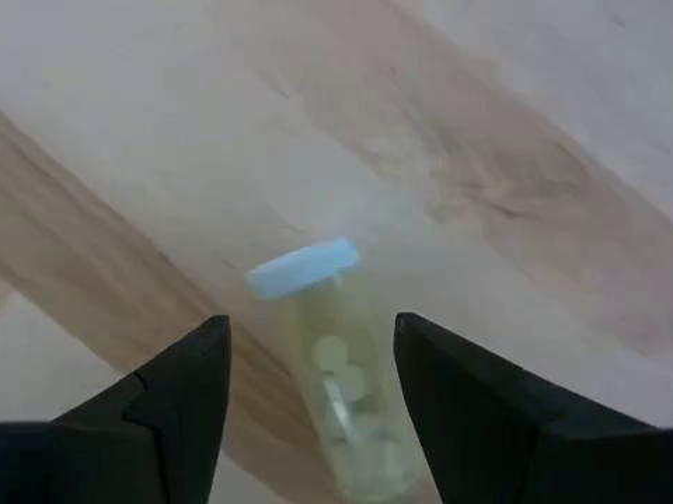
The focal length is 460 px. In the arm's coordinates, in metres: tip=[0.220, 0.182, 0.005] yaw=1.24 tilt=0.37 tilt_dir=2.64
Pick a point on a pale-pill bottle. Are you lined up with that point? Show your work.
Pale-pill bottle: at (335, 367)
Where the gripper would land: (302, 325)
Error right in the picture ~ 0.009 m
Error up in the picture ~ -0.012 m
Picture right, in the arm's axes = (cos(yaw), sin(yaw)) = (cos(1.24), sin(1.24)) = (0.325, 0.946)
Picture up, in the arm's axes = (-sin(yaw), cos(yaw)) = (-0.946, 0.325)
Move = error right * picture right + error up * picture up = 0.009 * (0.325, 0.946) + (-0.012) * (-0.946, 0.325) = (0.014, 0.005) m
Goal = tip + move = (0.220, 0.182) + (0.014, 0.005) = (0.234, 0.187) m
Length of the move = sqrt(0.014**2 + 0.005**2) = 0.015 m
Lined up (within 0.02 m)? 0.015 < 0.02, so yes
